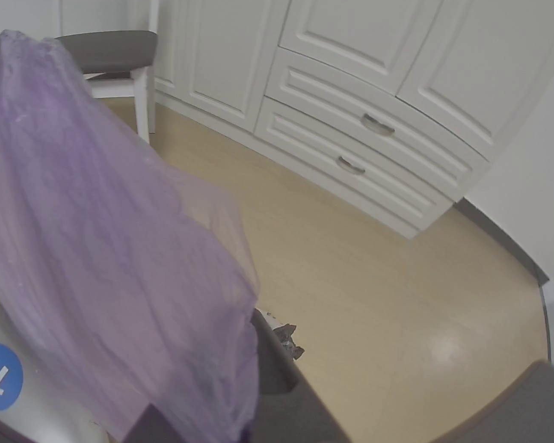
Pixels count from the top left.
From the camera's viewpoint, the closer of point (x=143, y=78) and point (x=200, y=166) is point (x=143, y=78).
The distance between the lens and point (x=436, y=206) is 75.0 centimetres.
The depth of point (x=300, y=148) is 83.4 centimetres.
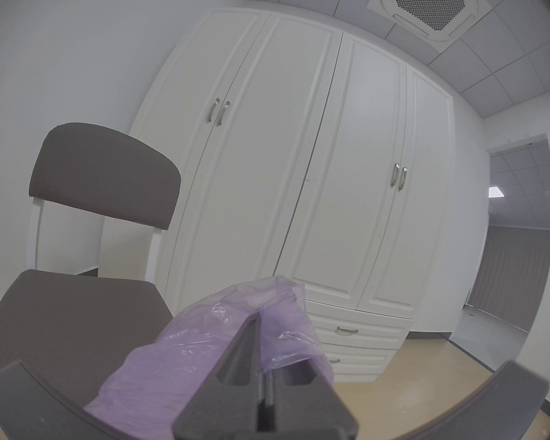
From the camera's viewpoint, the closer of point (x=405, y=346) and point (x=381, y=292) is point (x=381, y=292).
The distance between the lens and point (x=271, y=88) is 63.6 centimetres.
The depth of point (x=292, y=129) is 64.7 centimetres.
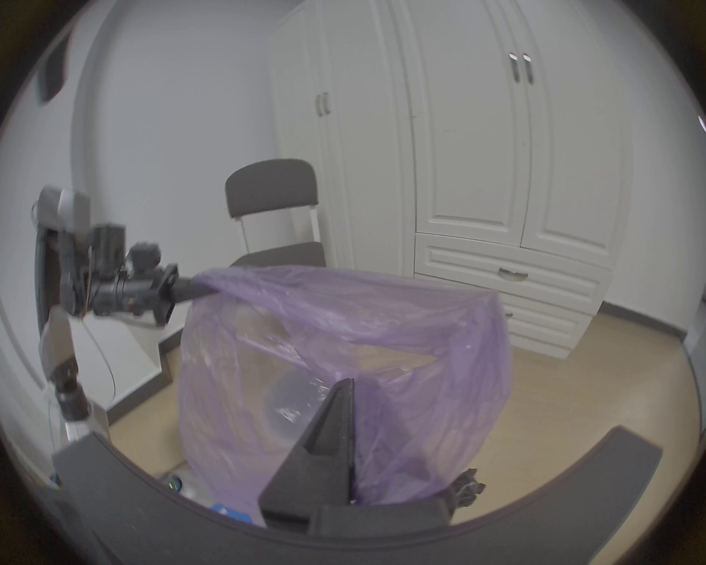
From the camera's viewpoint, the closer of point (x=342, y=253) and point (x=247, y=196) is point (x=247, y=196).
The distance between the lens and point (x=351, y=148) is 71.8 centimetres.
The depth of point (x=369, y=123) is 62.1 centimetres.
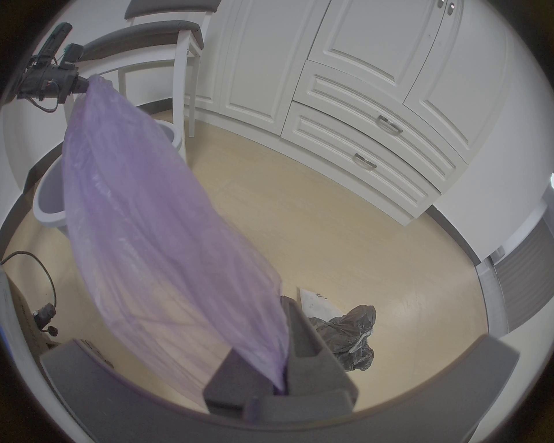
From the camera's viewpoint, the closer of point (x=203, y=351) and point (x=276, y=107) is point (x=203, y=351).
The distance between the lens and point (x=359, y=256) is 43.6 centimetres.
The depth of point (x=246, y=117) is 66.0 centimetres.
